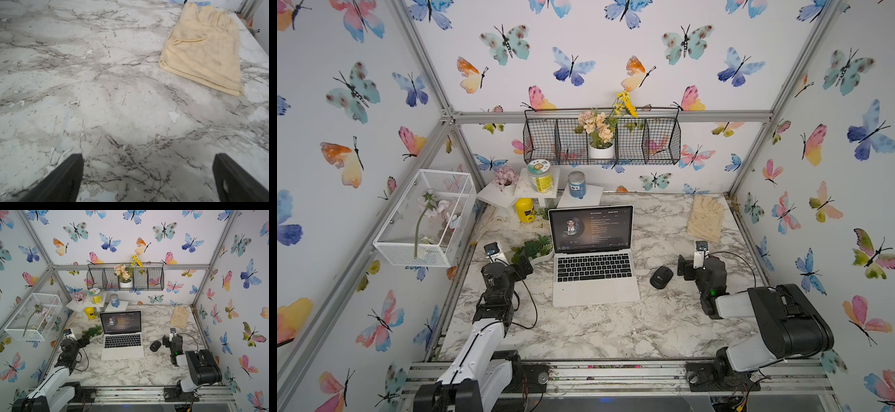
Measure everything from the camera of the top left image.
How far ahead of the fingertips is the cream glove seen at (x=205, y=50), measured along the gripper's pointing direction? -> 7.8 inches
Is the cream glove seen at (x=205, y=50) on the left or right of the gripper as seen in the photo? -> right
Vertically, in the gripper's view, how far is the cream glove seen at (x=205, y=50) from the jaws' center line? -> 0.6 inches up
